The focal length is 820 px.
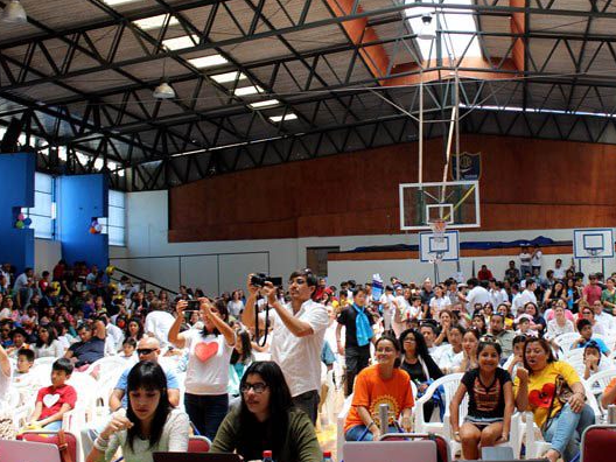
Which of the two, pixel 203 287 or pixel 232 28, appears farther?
pixel 203 287

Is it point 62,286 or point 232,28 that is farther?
point 62,286

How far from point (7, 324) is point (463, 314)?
7.14 meters

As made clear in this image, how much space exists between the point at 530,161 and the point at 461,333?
61.3 feet

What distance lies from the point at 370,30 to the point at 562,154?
398 inches

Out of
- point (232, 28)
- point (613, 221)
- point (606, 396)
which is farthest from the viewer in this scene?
point (613, 221)

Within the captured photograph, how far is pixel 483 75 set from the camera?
22.2 m

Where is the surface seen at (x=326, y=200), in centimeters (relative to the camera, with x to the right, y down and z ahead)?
(64, -108, 2840)

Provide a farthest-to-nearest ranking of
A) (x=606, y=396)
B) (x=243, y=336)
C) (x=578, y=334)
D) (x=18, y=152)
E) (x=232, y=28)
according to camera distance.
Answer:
(x=18, y=152)
(x=232, y=28)
(x=578, y=334)
(x=243, y=336)
(x=606, y=396)

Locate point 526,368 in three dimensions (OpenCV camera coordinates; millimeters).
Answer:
(1677, 1052, 6180)

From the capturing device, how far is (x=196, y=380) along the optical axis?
6217mm

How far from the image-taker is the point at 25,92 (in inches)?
784

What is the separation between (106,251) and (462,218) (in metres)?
10.7

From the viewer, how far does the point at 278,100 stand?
77.8ft

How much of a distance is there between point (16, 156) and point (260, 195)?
10319 mm

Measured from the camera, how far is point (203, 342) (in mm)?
6250

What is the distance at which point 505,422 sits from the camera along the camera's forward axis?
18.6ft

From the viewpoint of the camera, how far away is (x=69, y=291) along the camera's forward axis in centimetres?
2206

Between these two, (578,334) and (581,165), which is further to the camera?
(581,165)

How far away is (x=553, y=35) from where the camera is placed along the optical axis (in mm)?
17591

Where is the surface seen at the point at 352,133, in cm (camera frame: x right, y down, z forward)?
(155, -336, 2801)

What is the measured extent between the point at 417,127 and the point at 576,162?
5417mm

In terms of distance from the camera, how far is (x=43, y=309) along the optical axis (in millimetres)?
17508
